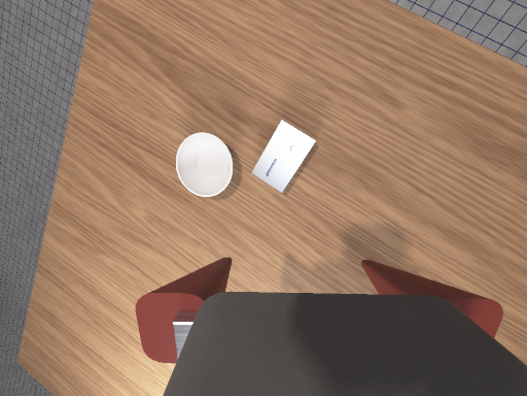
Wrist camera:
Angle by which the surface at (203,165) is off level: 2°
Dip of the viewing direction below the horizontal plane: 72°
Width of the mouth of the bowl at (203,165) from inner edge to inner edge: 7.9 cm
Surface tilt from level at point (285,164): 0°
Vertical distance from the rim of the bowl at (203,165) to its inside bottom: 2.5 cm
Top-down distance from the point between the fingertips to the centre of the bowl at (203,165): 14.7 cm
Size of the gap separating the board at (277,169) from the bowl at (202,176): 2.4 cm
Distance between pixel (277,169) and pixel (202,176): 11.8 cm
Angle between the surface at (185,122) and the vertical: 90°
